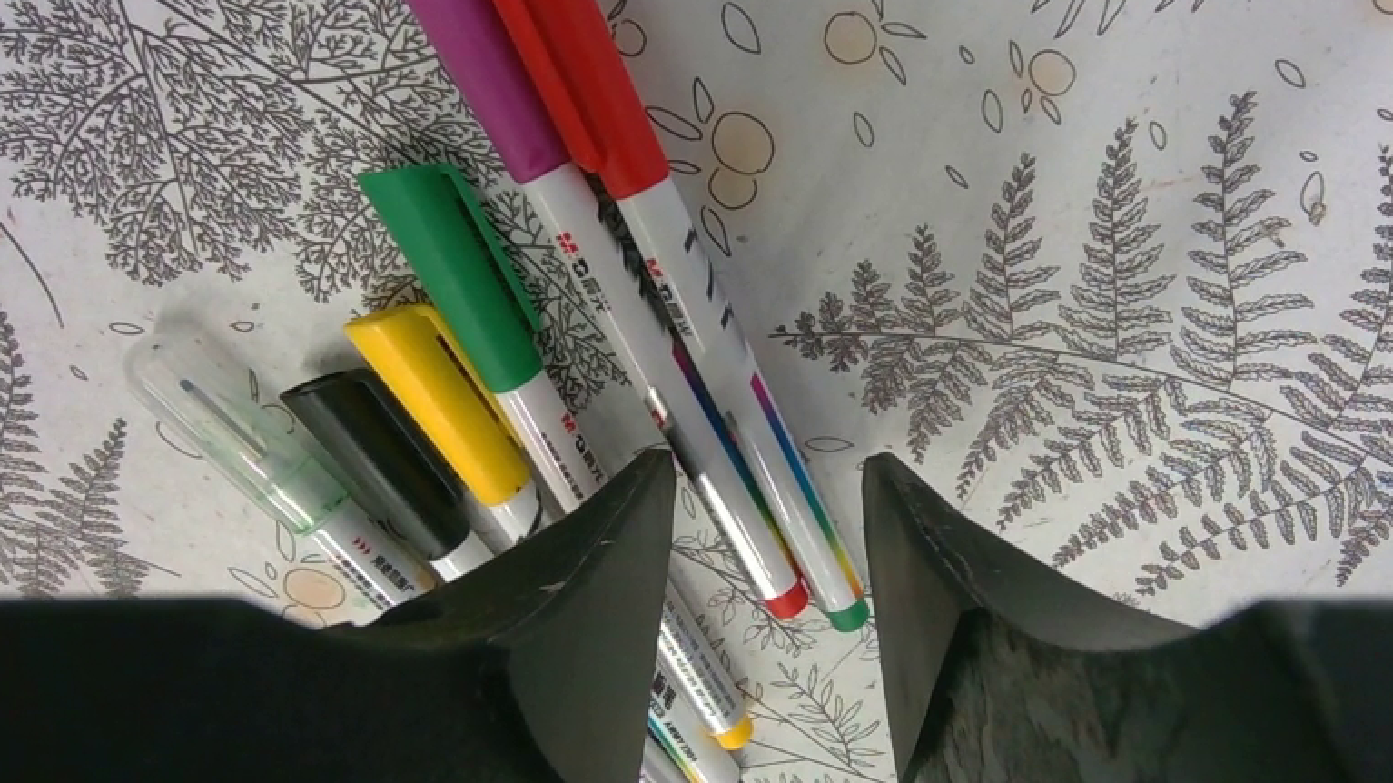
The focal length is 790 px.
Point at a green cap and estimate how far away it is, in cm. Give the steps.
Location: (425, 198)
Endpoints: (403, 167), (533, 375)
Apparent size = sqrt((533 - 403)^2 + (375 - 167)^2) = 245 px
Real size ≈ 4.0 cm
Depth = focal length * real size / apparent size = 790 * 4.0 / 245 = 12.9 cm
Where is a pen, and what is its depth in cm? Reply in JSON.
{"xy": [184, 378], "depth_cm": 14.0}
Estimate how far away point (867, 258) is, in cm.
14.2
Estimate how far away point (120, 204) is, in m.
0.134
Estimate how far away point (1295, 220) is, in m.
0.140
